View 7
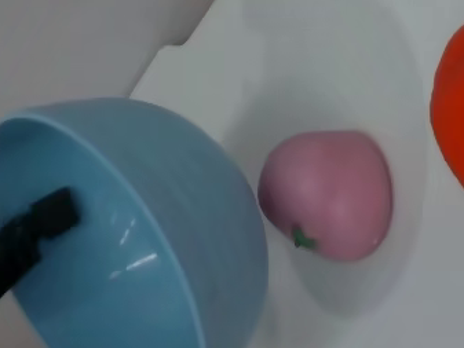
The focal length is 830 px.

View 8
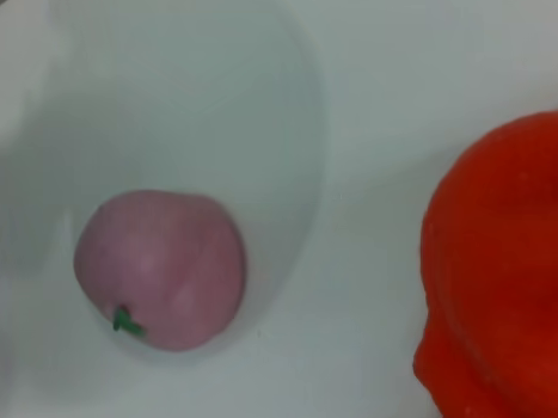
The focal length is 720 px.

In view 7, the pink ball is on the right.
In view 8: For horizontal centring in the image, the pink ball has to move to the right.
